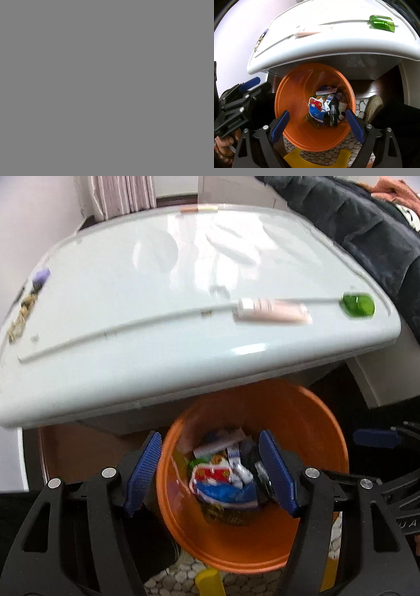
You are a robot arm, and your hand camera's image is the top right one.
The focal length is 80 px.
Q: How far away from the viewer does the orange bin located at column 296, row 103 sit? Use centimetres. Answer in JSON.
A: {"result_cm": 30.1}
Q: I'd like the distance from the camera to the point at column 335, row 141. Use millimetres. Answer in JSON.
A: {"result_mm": 149}
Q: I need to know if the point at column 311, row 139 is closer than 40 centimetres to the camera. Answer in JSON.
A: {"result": true}
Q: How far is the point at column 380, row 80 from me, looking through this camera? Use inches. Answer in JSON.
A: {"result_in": 12.7}
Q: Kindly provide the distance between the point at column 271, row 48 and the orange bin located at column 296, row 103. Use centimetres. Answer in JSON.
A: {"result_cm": 21.8}
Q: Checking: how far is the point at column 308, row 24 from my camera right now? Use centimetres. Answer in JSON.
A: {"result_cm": 13.9}
